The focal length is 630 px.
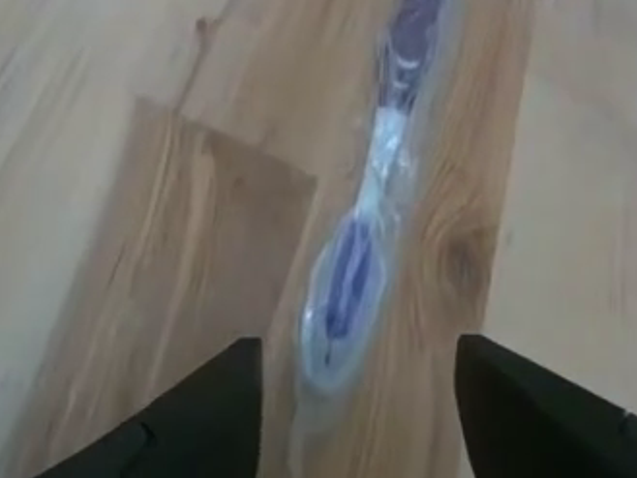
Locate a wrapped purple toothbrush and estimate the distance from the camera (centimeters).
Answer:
[363,227], 13.4 centimeters

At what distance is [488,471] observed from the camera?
9.1 cm

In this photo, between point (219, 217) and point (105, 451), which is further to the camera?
point (219, 217)

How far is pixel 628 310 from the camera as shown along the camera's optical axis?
152mm

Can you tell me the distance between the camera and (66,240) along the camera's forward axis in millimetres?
111

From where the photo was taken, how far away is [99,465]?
0.061 metres

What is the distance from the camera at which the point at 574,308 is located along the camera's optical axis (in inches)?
5.75

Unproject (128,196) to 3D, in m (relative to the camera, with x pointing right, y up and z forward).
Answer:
(-0.036, 0.008, 0.118)

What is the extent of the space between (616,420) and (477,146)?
93 mm

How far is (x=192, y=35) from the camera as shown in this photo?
0.137 m

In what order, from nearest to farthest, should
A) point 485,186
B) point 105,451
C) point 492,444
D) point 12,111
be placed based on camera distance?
point 105,451
point 492,444
point 12,111
point 485,186

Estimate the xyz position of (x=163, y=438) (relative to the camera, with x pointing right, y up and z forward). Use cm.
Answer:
(-1.7, -2.2, 6.8)

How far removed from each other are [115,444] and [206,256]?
57mm

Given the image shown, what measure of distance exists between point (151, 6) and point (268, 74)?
29 mm

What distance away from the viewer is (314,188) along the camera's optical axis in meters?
0.134

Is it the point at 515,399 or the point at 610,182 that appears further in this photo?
the point at 610,182

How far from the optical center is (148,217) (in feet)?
0.388

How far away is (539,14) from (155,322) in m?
0.141
